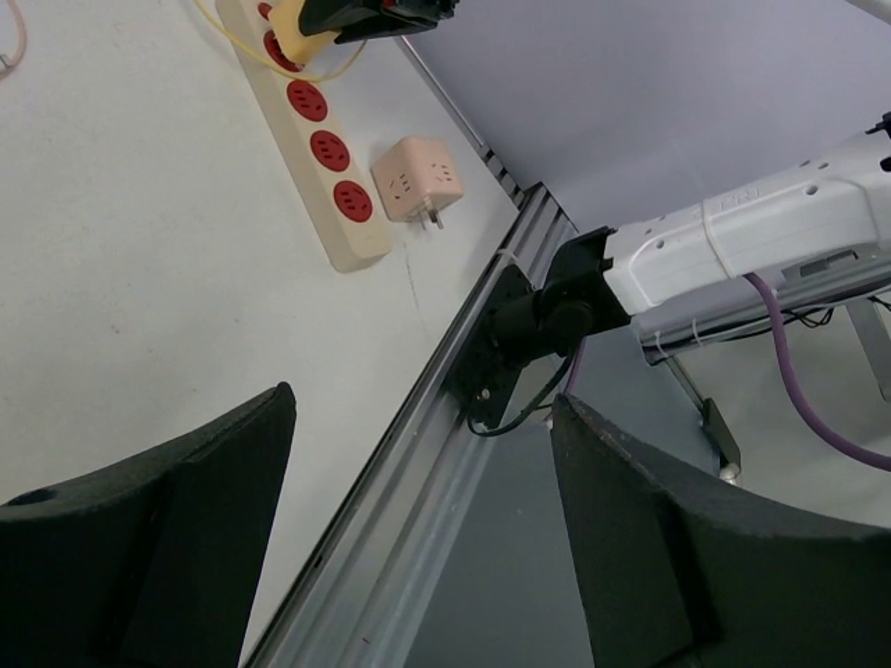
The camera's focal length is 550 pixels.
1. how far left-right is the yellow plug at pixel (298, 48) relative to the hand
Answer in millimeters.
left by 110 mm
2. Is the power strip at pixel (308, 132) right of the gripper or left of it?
left
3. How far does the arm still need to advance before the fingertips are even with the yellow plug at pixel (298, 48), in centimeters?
35.2 cm
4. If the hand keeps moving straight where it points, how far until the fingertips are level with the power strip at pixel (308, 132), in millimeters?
315 mm
